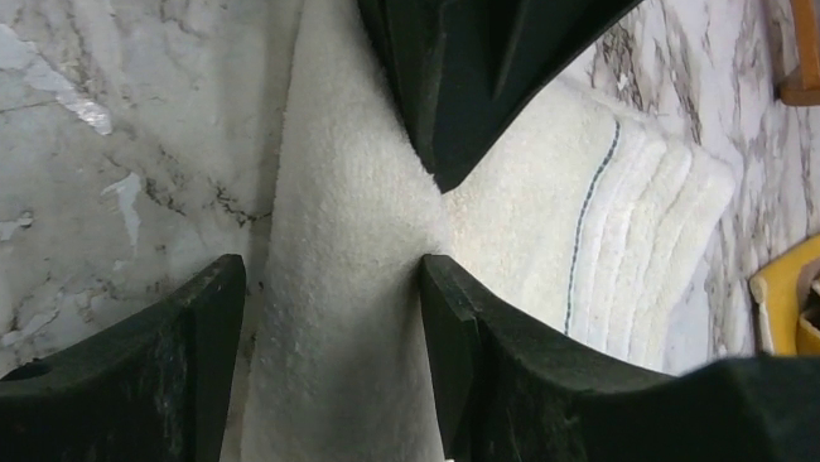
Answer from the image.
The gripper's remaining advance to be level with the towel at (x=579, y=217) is 1.9 in.
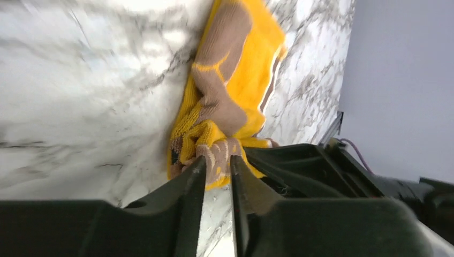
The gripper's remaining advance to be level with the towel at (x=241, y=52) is 4.1 in.
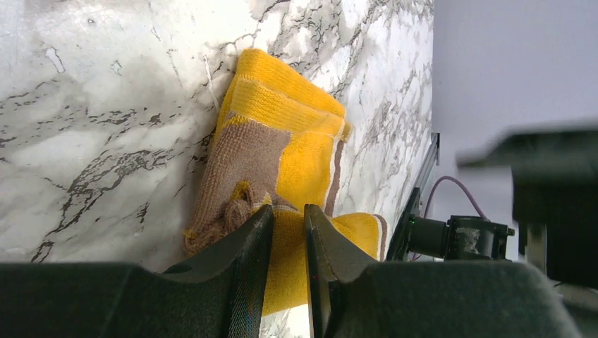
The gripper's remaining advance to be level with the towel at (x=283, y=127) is 1.5 in.
